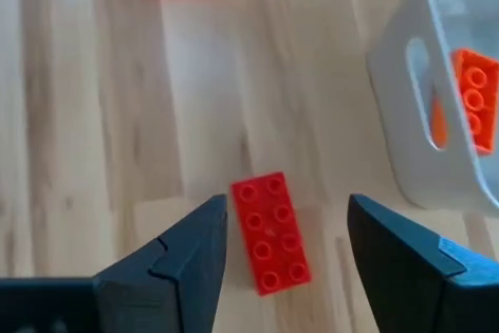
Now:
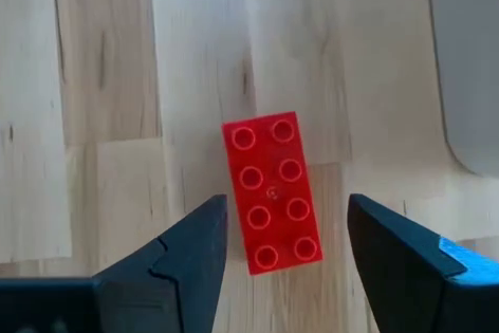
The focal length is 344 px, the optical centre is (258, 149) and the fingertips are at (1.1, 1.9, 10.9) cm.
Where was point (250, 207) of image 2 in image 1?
[255, 243]
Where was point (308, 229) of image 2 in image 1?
[298, 257]
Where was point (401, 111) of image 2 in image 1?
[360, 164]
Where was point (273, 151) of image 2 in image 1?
[269, 201]
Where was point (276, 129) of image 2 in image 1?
[270, 185]
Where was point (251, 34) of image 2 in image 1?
[245, 115]
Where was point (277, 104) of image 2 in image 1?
[268, 166]
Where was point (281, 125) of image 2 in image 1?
[273, 181]
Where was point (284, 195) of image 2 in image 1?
[279, 232]
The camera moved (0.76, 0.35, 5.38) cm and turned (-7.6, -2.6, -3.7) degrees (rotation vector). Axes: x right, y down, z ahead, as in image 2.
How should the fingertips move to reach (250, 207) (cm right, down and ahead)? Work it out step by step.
Match in image 1: (255, 243)
Lens distortion: small
Corrected for the turn = (255, 243) rotated by (7.6, 2.6, 3.7) degrees = (266, 196)
Disparity in x = 266 - 250 = 16 px
Pixels from centre = 266 - 258 = 8 px
Depth = (focal length * move right - pixels from centre * move ahead) / disparity = (344 * 0.76 - 8 * 5.38) / 16 = (261.44 - 43.04) / 16 = 218.4 / 16 = 13.7 cm
Right of the camera = (x - centre x) * depth / focal length = (250 - 258) * 13.7 / 344 = -0.3 cm
Down from the camera = (y - centre y) * depth / focal length = (207 - 149) * 13.7 / 344 = 2.3 cm
Offset = (right, down, depth) - fingertips = (-0.3, 2.3, 13.7) - (1.1, 1.9, 10.9) = (-1.4, 0.4, 2.8) cm
If I closed now, would that point be between the fingertips? no
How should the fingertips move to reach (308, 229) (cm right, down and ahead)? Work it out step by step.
Match in image 1: (298, 257)
Lens distortion: small
Corrected for the turn = (298, 257) rotated by (7.6, 2.6, 3.7) degrees = (307, 212)
Disparity in y = 212 - 229 = -17 px
Pixels from centre = 212 - 149 = 63 px
Depth = (focal length * move down - pixels from centre * move ahead) / disparity = (344 * 0.35 - 63 * 5.38) / (-17) = (120.4 - 338.94) / (-17) = -218.54 / (-17) = 12.9 cm
Right of the camera = (x - centre x) * depth / focal length = (308 - 258) * 12.9 / 344 = 1.9 cm
Down from the camera = (y - centre y) * depth / focal length = (229 - 149) * 12.9 / 344 = 3.0 cm
Offset = (right, down, depth) - fingertips = (1.9, 3.0, 12.9) - (1.1, 1.9, 10.9) = (0.8, 1.1, 2.0) cm
If I closed now, would that point be between the fingertips? maybe
